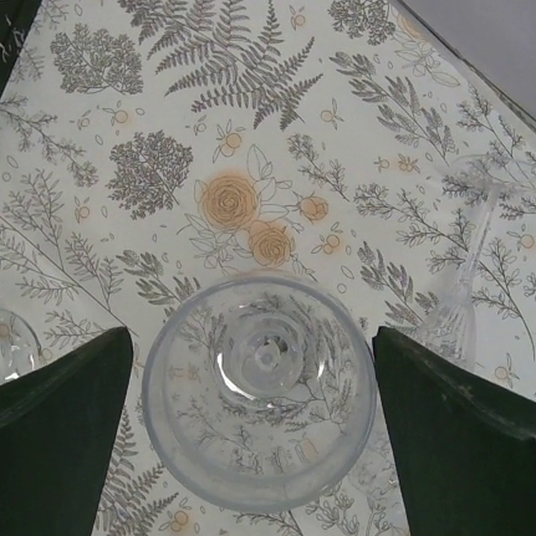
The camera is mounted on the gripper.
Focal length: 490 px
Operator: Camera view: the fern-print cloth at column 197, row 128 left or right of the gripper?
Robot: left
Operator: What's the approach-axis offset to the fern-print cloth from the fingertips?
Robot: 21.6 centimetres
